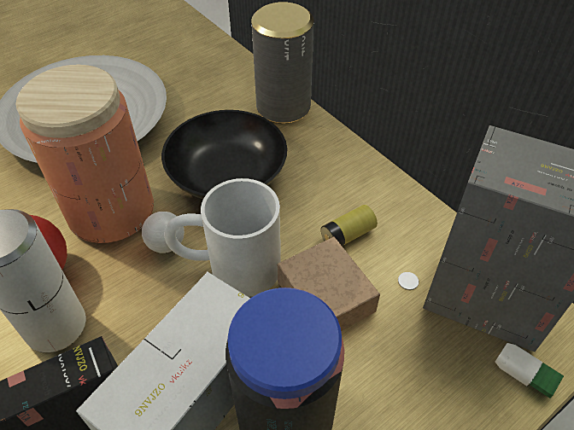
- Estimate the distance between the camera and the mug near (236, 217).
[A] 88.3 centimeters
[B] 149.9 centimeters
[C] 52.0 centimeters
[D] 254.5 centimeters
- C
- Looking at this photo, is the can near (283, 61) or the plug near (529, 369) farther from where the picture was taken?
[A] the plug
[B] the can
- B
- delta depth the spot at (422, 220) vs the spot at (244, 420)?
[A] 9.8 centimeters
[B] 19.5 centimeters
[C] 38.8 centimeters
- B
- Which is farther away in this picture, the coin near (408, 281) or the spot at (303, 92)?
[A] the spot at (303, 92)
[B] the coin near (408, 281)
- A
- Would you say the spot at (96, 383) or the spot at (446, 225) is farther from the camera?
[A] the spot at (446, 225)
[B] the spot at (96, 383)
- A
